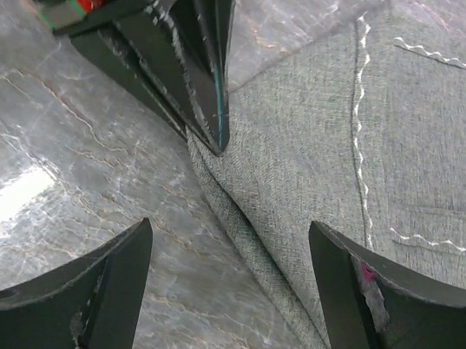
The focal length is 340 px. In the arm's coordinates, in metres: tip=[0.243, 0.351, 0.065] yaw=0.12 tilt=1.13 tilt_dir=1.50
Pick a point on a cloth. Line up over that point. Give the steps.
Cloth: pixel (373, 134)
Where the gripper would land: (196, 238)
Error right in the picture: about 0.133 m
Error up in the picture: about 0.079 m
Picture right, in the arm's axes = (cos(yaw), sin(yaw)) = (cos(0.12), sin(0.12)) = (0.993, 0.120)
Picture up, in the arm's axes = (-sin(yaw), cos(yaw)) = (-0.120, 0.993)
Move = error right * picture right + error up * picture up = 0.133 * (0.993, 0.120) + 0.079 * (-0.120, 0.993) = (0.123, 0.094) m
Goal = tip + move = (0.243, 0.351) + (0.123, 0.094) = (0.366, 0.445) m
Distance to move = sqrt(0.123^2 + 0.094^2) = 0.155 m
Already lined up (within 0.02 m)? 0.155 >= 0.02, so no
